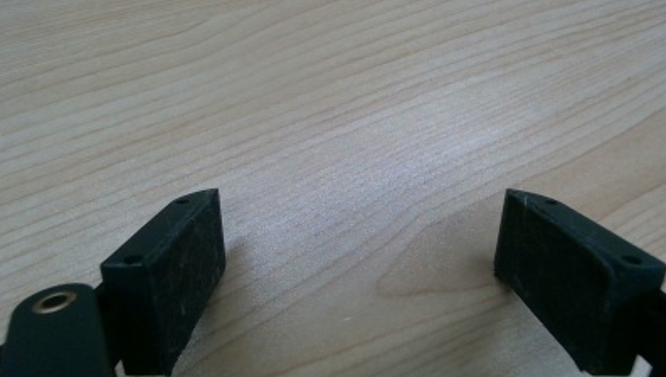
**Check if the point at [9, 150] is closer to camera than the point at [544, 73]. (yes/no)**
yes

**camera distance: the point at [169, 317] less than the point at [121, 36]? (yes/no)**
yes

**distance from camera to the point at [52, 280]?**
about 0.101 meters

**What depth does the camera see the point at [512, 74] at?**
about 0.142 meters

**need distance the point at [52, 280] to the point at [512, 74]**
about 0.169 meters

